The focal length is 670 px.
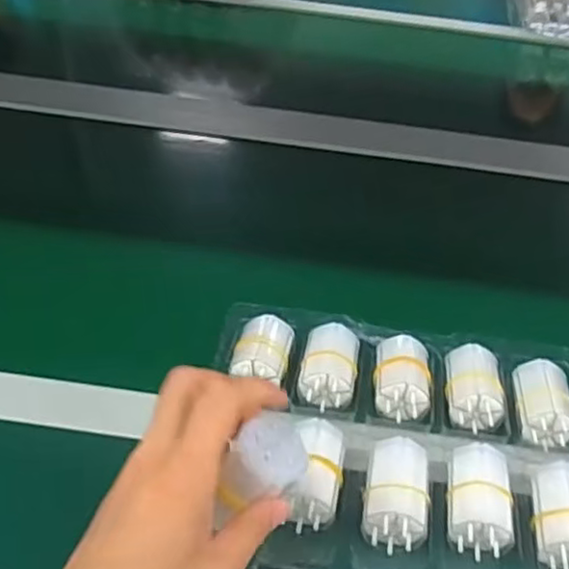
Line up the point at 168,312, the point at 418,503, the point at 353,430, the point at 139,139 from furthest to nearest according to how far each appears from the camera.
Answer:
the point at 139,139, the point at 168,312, the point at 353,430, the point at 418,503

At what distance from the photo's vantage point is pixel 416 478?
397 mm

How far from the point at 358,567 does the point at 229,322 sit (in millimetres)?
210

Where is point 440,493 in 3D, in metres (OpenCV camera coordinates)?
(0.093, 0.125, 0.396)

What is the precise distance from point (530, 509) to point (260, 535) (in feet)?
0.586

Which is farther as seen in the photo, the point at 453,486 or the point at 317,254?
the point at 317,254

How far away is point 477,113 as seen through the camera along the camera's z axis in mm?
1581

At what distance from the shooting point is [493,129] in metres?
1.592

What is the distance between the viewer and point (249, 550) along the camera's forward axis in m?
0.309

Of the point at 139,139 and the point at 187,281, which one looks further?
the point at 139,139

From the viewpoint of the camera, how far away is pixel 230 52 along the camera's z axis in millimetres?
1185

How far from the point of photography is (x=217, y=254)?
651mm

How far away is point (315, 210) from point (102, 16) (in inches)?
29.03

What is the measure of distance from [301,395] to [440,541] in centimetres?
13.4

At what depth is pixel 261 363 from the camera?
460 mm

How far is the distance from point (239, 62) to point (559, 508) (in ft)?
3.268

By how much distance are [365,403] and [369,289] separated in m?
0.226

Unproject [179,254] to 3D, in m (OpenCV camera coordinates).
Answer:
(-0.097, -0.028, 0.635)

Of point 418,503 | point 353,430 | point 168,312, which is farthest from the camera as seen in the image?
point 168,312

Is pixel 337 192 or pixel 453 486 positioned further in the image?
pixel 337 192

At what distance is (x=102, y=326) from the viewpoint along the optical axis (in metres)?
0.583

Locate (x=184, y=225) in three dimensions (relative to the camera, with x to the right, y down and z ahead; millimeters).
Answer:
(-98, -58, 673)

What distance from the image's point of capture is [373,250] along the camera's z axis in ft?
2.214
